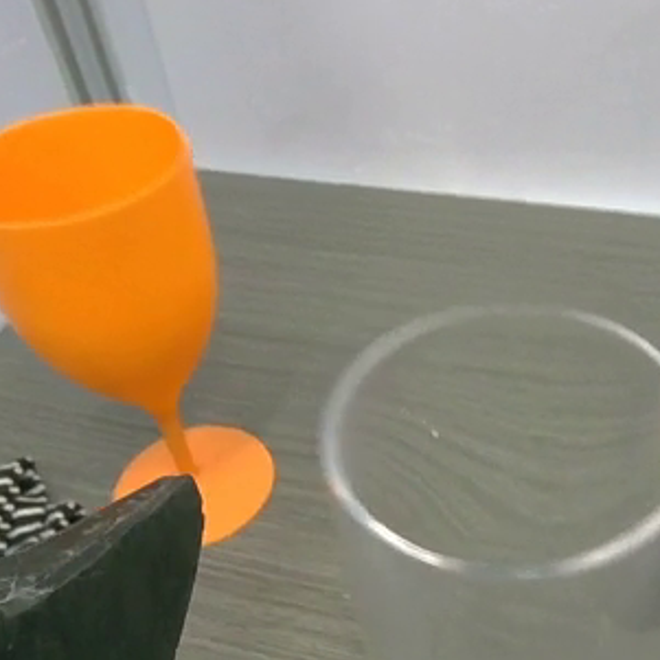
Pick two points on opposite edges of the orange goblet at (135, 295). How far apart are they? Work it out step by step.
Actual span ≈ 18.2 cm
Edges: (32, 119), (260, 508)
Span in the image = √((260 - 32)² + (508 - 119)²) = 451 px
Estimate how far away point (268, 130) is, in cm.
61.1
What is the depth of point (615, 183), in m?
0.560
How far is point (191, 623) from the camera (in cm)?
34.4
